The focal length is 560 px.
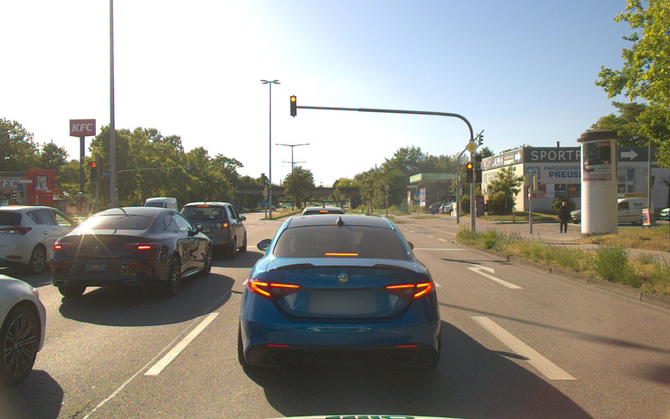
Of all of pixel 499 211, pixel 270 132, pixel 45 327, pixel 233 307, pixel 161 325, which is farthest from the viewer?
pixel 270 132

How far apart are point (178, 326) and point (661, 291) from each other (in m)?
8.01

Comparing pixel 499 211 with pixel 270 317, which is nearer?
pixel 270 317

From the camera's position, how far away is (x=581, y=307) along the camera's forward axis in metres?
8.99

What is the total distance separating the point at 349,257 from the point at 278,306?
72 centimetres

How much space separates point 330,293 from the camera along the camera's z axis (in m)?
4.44

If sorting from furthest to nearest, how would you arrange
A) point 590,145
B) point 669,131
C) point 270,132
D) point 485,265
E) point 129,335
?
point 270,132, point 590,145, point 669,131, point 485,265, point 129,335

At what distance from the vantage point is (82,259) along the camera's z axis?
8364 mm

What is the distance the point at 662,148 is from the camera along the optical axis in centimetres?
1630

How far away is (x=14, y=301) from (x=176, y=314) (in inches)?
133

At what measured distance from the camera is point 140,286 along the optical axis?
337 inches

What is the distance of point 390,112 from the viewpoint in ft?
81.4

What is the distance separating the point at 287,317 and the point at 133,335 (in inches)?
118

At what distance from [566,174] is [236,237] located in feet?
154

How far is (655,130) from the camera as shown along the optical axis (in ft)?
57.7

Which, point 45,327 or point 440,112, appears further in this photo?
point 440,112

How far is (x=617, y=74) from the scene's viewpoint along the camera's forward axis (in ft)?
81.9

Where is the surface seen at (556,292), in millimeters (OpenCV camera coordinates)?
(4043, 1534, 10563)

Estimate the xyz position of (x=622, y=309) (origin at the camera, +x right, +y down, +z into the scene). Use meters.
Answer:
(4.40, 1.53, 8.80)

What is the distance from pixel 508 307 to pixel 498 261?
325 inches

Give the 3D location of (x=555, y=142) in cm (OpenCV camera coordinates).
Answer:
(2134, -599, 5606)

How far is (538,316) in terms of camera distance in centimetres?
807

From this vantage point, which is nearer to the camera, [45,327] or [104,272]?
[45,327]
